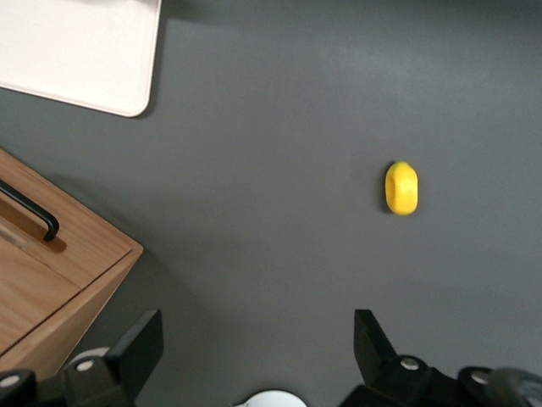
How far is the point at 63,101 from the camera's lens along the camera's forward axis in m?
0.52

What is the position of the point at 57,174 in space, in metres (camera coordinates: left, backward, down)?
(0.368, -0.546, -0.050)

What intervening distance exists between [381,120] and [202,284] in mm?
417

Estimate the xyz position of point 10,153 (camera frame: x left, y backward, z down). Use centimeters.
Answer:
(44.1, -53.9, -8.4)

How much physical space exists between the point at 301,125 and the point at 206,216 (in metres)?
0.22

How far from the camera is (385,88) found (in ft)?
1.65

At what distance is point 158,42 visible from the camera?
19.36 inches

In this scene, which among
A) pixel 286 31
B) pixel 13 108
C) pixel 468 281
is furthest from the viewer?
pixel 468 281

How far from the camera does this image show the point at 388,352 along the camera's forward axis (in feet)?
0.35

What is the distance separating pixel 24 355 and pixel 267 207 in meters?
0.36

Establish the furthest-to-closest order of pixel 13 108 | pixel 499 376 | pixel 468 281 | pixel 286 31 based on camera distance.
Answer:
1. pixel 468 281
2. pixel 13 108
3. pixel 286 31
4. pixel 499 376

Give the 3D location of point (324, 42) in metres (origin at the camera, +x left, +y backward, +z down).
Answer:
(-0.075, -0.487, -0.242)

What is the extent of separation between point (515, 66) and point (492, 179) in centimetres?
17.4

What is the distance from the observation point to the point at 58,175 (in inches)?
21.52

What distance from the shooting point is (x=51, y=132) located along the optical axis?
0.53m

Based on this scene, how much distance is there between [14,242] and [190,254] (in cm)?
25.1

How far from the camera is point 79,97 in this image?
0.51 meters

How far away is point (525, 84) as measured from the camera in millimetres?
497

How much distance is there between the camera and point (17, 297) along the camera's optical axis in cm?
35.1

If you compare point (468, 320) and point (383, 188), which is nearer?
point (383, 188)

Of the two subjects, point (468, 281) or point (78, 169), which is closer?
point (78, 169)

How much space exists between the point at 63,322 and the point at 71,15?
43.8 centimetres

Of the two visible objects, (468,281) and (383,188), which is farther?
(468,281)
